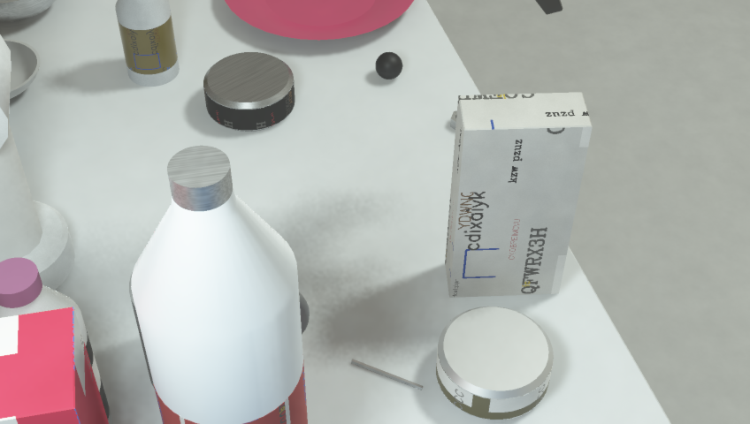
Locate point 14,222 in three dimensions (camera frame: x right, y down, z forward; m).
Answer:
(-0.275, 0.008, 0.816)

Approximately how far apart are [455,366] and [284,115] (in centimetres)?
34.2

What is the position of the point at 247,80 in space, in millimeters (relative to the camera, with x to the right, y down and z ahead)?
(-120, -123, 1000)

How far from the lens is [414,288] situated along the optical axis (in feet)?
2.85

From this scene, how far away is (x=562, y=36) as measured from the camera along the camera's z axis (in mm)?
2636

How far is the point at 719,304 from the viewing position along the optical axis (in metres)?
2.03

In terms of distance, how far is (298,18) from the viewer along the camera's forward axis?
1.12 meters

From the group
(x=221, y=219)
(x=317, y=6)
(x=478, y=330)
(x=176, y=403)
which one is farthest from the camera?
(x=317, y=6)

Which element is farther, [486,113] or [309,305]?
[309,305]

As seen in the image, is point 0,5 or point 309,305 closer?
point 309,305

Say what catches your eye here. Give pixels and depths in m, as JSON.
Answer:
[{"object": "box", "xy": [514, 192], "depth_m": 0.778}, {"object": "bottle", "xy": [219, 305], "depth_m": 0.532}]

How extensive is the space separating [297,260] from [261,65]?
0.23 metres

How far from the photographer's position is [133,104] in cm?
102.9

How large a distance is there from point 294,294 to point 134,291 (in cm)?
8.3

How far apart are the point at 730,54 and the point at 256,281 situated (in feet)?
7.51

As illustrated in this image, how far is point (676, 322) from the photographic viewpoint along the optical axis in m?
2.00

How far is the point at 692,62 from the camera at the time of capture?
256.7 centimetres

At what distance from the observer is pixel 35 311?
65.9 cm
